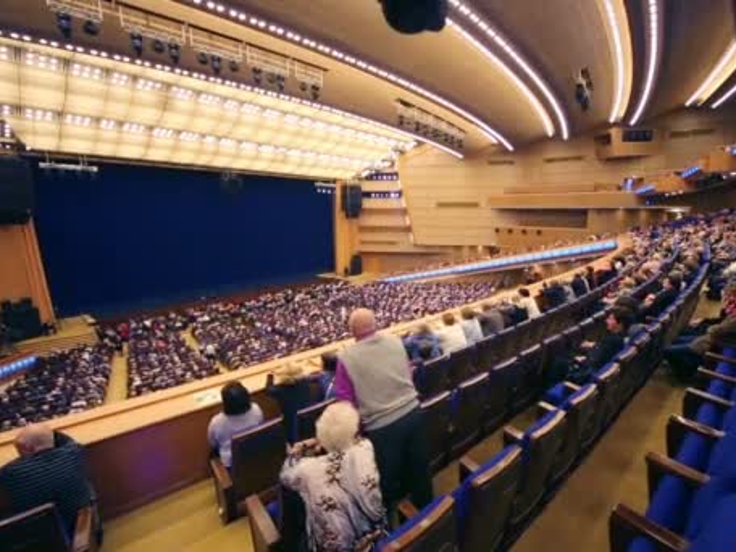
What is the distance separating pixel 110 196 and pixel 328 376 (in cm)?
2175

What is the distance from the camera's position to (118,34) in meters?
9.53

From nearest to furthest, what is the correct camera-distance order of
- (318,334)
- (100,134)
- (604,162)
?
1. (318,334)
2. (100,134)
3. (604,162)

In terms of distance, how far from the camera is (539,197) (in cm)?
2152

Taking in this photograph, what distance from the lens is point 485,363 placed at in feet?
11.9

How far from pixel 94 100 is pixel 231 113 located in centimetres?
455

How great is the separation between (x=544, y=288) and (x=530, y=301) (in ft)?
4.80

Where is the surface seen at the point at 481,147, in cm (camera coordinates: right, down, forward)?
(751, -829, 2353)

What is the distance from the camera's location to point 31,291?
16.4 m

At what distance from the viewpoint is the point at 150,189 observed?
857 inches

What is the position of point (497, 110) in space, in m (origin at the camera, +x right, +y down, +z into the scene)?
(5.48, -6.85, 15.00)

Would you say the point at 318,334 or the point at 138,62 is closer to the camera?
the point at 138,62

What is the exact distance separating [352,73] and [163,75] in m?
6.48

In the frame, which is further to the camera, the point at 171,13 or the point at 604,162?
the point at 604,162

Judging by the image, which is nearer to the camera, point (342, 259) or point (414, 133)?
point (414, 133)

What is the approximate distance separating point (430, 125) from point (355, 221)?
1430 cm

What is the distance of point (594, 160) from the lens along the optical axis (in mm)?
20399

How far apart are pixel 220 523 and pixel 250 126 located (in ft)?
60.6

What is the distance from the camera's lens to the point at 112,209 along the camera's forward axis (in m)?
20.6

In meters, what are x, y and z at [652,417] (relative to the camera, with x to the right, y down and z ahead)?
(2.30, 1.13, 2.75)

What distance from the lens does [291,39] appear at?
8.83 meters

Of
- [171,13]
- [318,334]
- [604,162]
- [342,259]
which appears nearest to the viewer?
[171,13]

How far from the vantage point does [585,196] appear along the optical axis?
19480 mm
